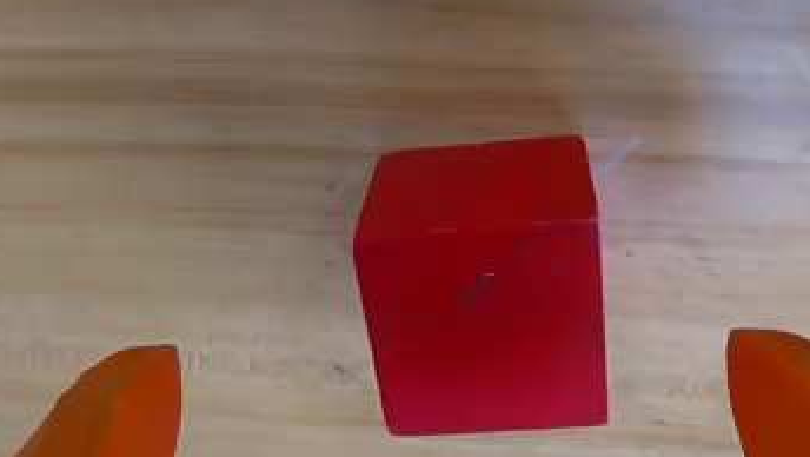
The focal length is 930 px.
The red cube at pixel column 476, row 241 is approximately 3.8 centimeters in width.
Tip to tip, the red cube at pixel column 476, row 241 measures about 5.4 centimeters.
